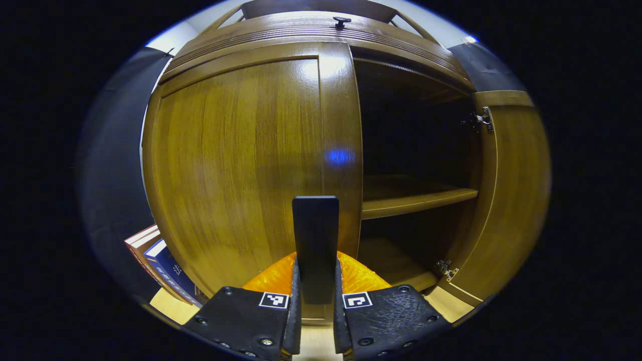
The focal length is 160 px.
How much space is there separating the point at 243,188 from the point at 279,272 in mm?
85

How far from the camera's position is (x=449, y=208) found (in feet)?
0.825

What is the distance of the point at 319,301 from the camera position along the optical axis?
0.108 metres

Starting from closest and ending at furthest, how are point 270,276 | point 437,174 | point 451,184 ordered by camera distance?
point 270,276 → point 451,184 → point 437,174

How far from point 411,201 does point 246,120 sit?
8.13 inches

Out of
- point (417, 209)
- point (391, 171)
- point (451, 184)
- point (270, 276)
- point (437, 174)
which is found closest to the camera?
point (270, 276)

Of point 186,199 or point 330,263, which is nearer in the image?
point 330,263

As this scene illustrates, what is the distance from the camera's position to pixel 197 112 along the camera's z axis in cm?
10.7

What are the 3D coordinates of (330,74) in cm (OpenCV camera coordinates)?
(1.0, -11.1, 11.4)

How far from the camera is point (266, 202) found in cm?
13.7

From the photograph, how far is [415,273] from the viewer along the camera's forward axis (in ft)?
0.958

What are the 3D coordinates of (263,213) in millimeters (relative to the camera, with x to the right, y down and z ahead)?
(-52, 32, 139)

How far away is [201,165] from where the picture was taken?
0.398 feet

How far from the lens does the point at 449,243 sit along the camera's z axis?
0.793 ft

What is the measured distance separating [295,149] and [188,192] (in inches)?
4.80

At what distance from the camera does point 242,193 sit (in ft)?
0.434

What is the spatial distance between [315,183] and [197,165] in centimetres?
11.6

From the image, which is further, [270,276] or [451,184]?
[451,184]

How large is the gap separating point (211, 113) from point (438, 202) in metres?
0.283

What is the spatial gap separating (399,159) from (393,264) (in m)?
0.335

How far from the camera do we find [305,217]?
0.102m

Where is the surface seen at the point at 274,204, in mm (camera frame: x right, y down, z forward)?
(-41, 23, 138)

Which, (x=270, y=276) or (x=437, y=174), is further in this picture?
(x=437, y=174)
